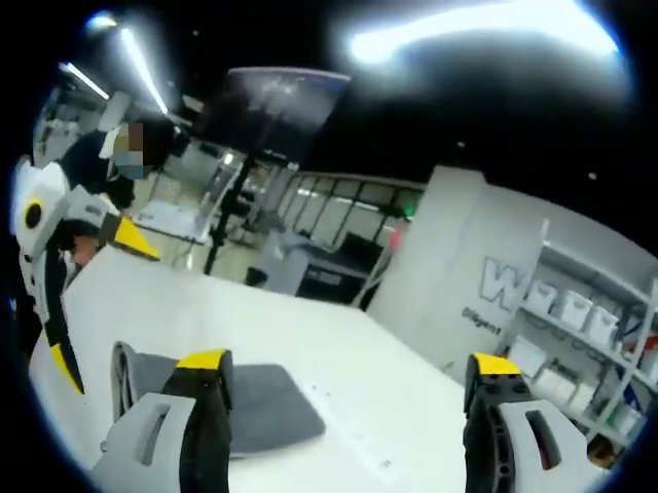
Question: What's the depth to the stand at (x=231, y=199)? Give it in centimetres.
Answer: It's about 68.9 cm away.

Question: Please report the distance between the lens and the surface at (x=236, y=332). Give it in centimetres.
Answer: The surface at (x=236, y=332) sits about 46.4 cm away.

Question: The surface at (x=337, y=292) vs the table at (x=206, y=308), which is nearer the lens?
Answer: The table at (x=206, y=308) is closer to the camera.

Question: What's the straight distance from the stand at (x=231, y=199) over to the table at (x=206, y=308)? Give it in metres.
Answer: 0.403 m or so.

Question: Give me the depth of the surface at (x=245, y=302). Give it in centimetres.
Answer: It's about 62.7 cm away.

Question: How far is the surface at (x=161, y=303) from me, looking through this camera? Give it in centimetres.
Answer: Around 37.4 cm.

